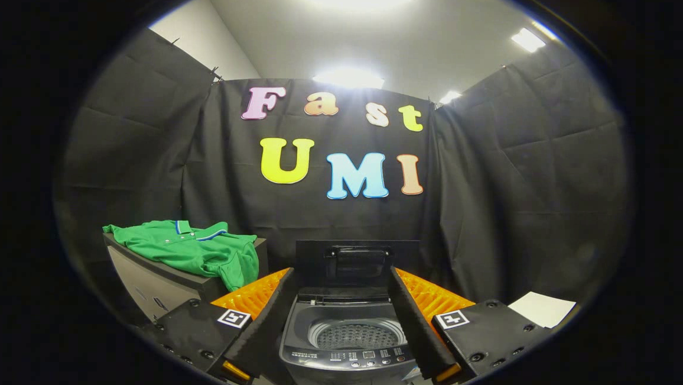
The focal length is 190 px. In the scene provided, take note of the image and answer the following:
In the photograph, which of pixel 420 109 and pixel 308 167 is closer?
pixel 308 167

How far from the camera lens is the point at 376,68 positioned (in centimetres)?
235.9

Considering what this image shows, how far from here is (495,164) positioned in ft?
2.756

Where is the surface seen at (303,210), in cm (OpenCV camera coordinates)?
(-21.4, 11.9, 108.3)

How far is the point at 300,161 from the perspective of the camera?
1.140 m

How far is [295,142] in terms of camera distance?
115.7 cm

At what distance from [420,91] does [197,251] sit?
3.706 meters

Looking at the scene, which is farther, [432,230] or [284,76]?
[284,76]

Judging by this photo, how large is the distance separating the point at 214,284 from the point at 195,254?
72 mm

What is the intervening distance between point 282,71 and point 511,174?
10.987ft

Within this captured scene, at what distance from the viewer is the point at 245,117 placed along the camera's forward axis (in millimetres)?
1075

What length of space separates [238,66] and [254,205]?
220.5cm

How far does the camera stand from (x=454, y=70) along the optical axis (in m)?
1.997

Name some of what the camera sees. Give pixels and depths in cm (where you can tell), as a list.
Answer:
- black cloth wall [496, 199]: 81.5 cm
- perforated drum [355, 335]: 44.0 cm
- white sheet [542, 308]
- grey cabinet [153, 284]

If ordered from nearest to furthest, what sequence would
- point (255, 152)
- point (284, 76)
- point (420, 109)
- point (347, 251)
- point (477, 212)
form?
point (347, 251) → point (477, 212) → point (255, 152) → point (420, 109) → point (284, 76)

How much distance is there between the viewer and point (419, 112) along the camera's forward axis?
4.492 feet

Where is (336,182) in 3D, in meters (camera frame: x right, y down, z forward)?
(-0.030, -0.068, 1.140)

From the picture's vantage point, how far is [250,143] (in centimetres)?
107.3
